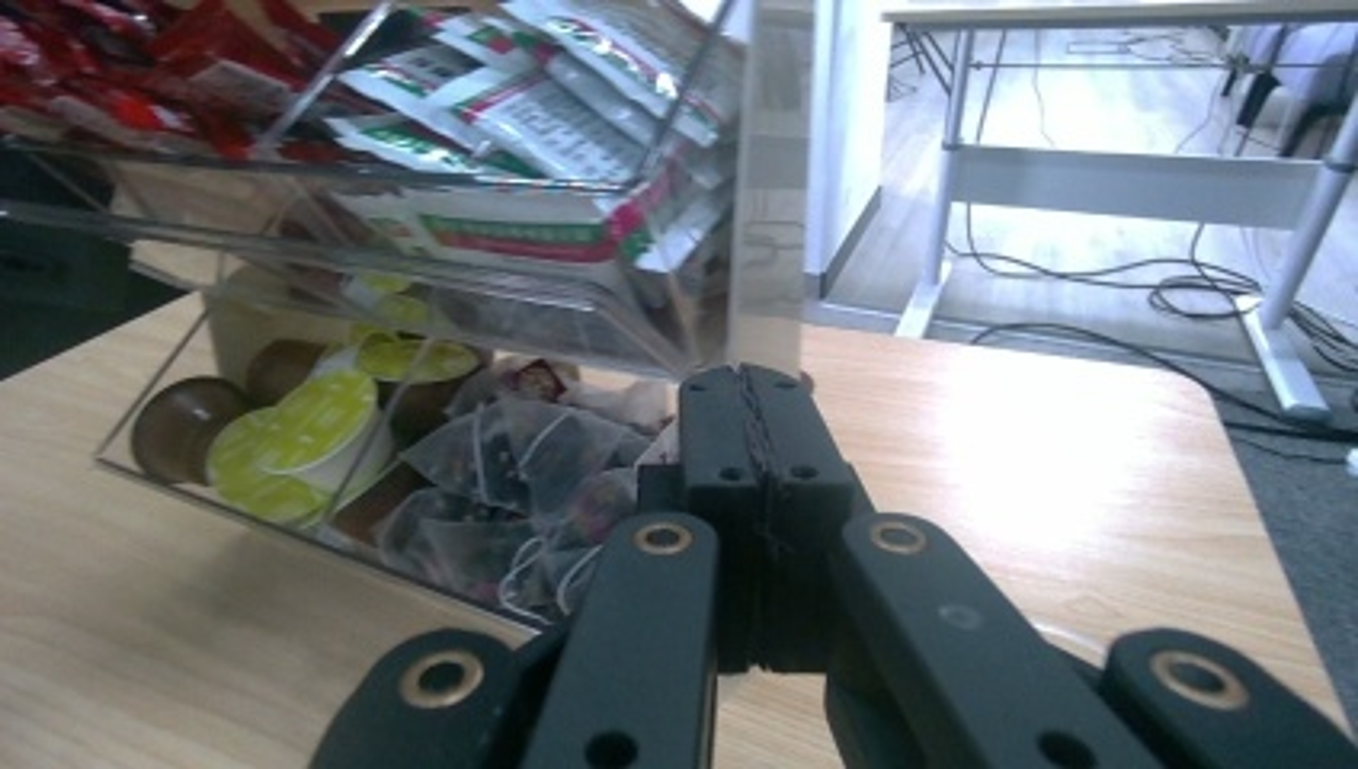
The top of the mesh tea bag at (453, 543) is 6.7 centimeters above the table.
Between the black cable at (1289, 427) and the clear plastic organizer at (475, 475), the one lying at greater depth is the black cable.
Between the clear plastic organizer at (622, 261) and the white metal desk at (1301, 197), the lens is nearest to the clear plastic organizer.
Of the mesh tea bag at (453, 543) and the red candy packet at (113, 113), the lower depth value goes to the red candy packet.
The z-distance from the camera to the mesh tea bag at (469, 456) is 29.0 centimeters.
